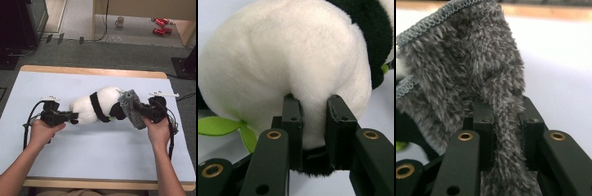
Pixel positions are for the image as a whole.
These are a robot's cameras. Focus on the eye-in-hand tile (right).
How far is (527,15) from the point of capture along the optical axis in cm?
37.0

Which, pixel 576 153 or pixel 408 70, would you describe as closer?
pixel 576 153

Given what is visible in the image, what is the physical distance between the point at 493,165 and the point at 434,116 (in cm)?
4.9

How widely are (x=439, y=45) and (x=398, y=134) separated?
106mm

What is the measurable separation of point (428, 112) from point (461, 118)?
0.079 ft

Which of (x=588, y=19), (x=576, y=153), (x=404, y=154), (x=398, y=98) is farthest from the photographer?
(x=588, y=19)

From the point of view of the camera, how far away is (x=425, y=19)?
8.9cm

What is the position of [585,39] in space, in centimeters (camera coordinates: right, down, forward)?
(14.0, -8.9, 27.5)

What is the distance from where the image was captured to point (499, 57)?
0.092 metres

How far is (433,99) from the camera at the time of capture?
0.096 metres

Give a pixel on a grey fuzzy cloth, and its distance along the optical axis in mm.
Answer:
(473, 69), 95 mm

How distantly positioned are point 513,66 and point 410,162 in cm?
6.4

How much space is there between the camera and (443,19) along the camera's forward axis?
9.1 cm

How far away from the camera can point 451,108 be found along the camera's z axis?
9.9cm

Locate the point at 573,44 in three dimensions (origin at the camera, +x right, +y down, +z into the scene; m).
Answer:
(0.121, -0.082, 0.275)

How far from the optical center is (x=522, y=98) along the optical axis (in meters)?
0.095

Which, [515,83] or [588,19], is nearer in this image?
[515,83]

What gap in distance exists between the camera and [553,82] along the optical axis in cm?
24.6
